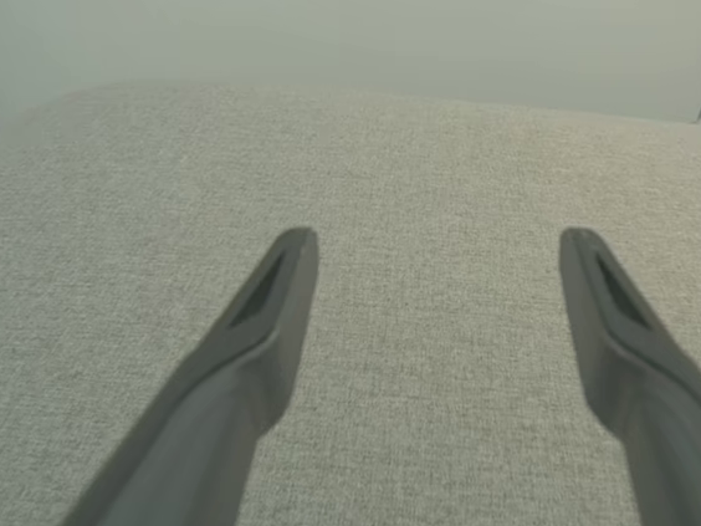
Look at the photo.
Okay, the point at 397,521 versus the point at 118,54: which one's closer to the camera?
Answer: the point at 397,521
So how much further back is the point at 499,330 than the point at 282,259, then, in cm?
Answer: 15.0 centimetres
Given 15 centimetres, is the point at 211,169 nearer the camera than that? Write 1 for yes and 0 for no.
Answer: 0
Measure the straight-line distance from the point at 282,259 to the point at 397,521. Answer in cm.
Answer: 12.8 centimetres
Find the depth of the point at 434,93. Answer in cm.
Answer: 74.9 centimetres
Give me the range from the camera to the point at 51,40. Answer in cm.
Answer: 78.3 centimetres
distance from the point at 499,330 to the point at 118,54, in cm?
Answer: 70.7 centimetres
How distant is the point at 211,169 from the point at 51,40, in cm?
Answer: 57.7 centimetres
